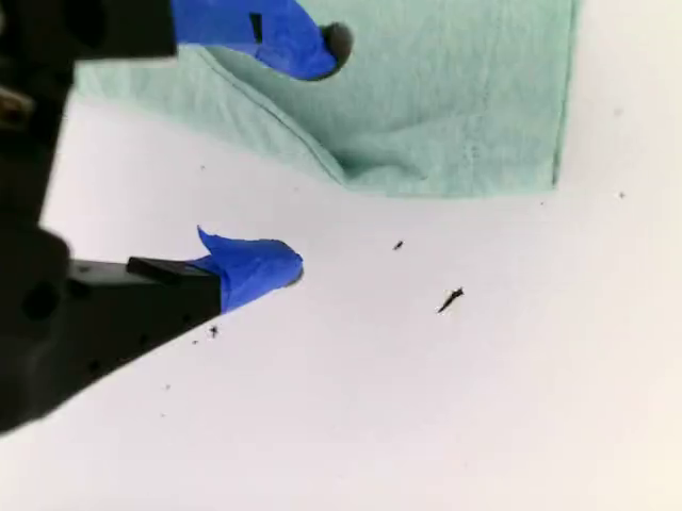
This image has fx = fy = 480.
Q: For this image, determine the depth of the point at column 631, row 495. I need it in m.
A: 0.252
